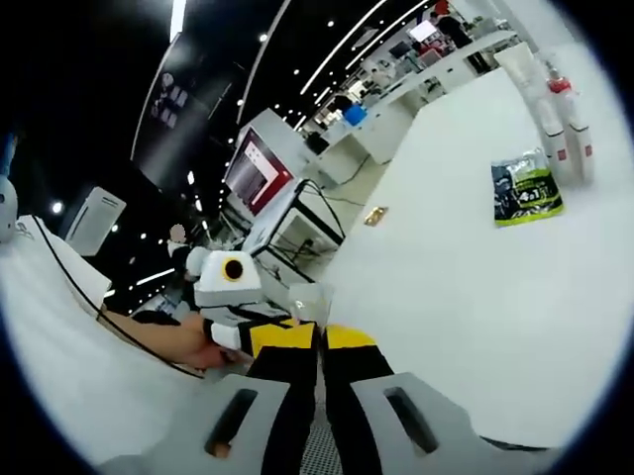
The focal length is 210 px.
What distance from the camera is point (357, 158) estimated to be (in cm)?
386.1

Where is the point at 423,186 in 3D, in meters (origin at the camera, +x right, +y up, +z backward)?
(0.244, 0.110, -0.438)

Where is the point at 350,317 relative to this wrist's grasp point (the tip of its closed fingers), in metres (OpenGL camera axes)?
(0.043, -0.090, -0.214)

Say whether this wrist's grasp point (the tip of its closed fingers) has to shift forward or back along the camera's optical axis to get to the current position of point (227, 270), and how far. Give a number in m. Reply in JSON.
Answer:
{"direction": "forward", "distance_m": 0.090}

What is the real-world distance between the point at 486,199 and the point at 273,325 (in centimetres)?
35.1

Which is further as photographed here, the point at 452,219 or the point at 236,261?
the point at 452,219

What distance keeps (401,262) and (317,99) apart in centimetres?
601.9

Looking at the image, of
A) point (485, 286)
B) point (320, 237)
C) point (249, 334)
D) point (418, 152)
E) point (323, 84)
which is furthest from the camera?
point (323, 84)

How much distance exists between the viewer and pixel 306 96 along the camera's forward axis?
488.7 cm

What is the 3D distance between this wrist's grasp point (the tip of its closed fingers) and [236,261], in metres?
0.149

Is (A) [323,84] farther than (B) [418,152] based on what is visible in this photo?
Yes

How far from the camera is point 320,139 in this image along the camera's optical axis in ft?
11.556

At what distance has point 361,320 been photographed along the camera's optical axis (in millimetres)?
319

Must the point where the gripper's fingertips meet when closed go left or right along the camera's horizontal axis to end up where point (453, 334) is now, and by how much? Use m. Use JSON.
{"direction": "right", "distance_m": 0.141}

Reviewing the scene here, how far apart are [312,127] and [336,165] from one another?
7.094 ft

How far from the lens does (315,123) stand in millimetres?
5111

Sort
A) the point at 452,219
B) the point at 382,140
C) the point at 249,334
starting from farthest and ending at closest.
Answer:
the point at 382,140
the point at 452,219
the point at 249,334

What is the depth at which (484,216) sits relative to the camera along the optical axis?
9.65 inches

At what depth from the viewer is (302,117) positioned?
16.573 ft

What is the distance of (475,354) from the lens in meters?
0.143

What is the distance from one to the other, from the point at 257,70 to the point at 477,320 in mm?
4291

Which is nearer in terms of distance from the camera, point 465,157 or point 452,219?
point 452,219

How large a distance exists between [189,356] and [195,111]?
0.658m

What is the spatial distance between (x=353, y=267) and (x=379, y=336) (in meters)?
0.199

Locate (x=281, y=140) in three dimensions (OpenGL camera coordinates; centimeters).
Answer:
(-86.2, 217.6, -447.8)

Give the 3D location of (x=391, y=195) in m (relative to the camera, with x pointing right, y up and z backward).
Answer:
(0.195, 0.103, -0.534)

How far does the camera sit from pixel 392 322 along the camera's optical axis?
10.52 inches
